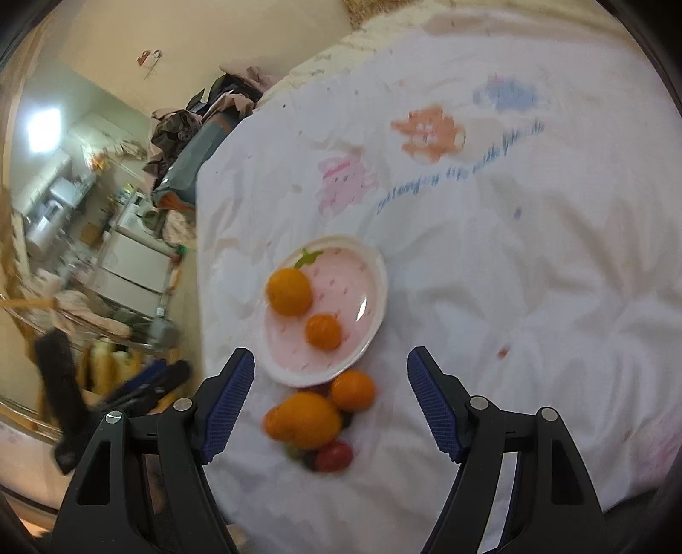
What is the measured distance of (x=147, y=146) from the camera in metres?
2.290

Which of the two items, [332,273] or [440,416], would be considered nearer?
[440,416]

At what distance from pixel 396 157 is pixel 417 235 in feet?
0.460

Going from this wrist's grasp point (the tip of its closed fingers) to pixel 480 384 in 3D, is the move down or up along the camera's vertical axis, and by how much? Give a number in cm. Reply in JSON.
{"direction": "down", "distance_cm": 4.6}

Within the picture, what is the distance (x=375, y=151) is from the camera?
377 mm

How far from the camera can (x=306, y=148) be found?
1.653 feet

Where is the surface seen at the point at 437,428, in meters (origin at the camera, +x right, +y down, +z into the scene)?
(0.037, 0.051, 0.077)

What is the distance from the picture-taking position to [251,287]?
1.378 feet

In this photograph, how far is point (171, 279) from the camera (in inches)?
90.79

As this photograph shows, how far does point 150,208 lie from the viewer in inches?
92.75

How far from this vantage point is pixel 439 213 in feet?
0.868

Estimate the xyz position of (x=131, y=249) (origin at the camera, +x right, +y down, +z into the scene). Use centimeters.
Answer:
(-201.3, -34.1, 208.3)

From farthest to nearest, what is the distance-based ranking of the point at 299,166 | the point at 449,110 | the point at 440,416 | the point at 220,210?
the point at 220,210 → the point at 299,166 → the point at 449,110 → the point at 440,416

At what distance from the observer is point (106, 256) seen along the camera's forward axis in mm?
1816

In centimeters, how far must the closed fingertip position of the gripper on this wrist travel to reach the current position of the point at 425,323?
13.9

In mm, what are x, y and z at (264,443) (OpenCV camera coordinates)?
(-84, 200, 278)

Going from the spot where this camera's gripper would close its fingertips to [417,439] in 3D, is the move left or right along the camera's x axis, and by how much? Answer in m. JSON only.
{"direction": "right", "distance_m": 0.070}

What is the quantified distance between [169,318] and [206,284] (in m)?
1.945

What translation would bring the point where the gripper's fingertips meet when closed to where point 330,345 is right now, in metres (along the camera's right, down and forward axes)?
(-0.001, 0.032, 0.155)

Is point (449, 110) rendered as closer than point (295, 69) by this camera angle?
Yes

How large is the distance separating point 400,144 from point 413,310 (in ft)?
0.823

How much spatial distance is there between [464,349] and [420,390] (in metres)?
0.129

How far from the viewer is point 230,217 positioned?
1.745 feet

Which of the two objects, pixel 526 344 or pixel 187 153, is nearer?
pixel 526 344

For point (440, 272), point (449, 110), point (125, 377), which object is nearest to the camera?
point (440, 272)

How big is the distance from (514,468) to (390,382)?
14.6cm

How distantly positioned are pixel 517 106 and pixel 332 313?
1.287ft
